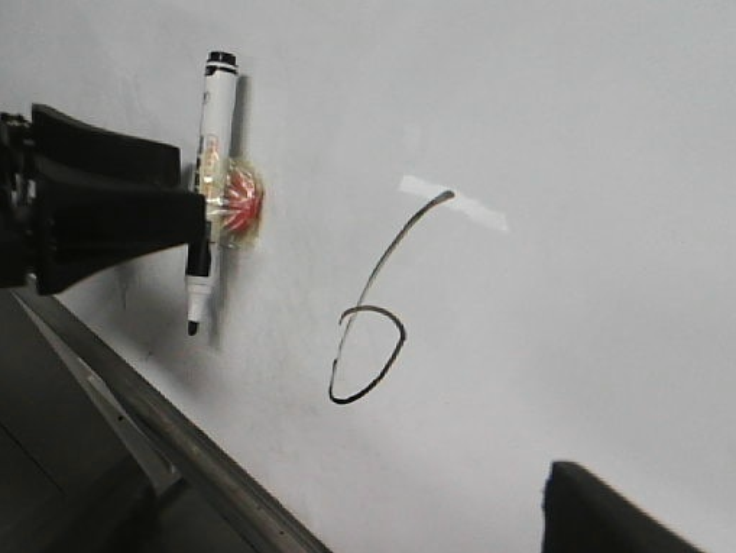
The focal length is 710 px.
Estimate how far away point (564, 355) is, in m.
0.246
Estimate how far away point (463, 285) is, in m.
0.275
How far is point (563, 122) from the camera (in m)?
0.245
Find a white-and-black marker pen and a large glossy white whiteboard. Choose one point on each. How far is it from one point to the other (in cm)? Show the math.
White-and-black marker pen: pixel (219, 103), depth: about 34.3 cm
Large glossy white whiteboard: pixel (600, 306), depth: about 23.7 cm
Offset in the image plane: about 17.9 cm
Depth offset = 34.3 - 23.7 = 10.6 cm
Distance = sqrt(offset in the image plane^2 + depth offset^2) = sqrt(17.9^2 + 10.6^2) = 20.8 cm
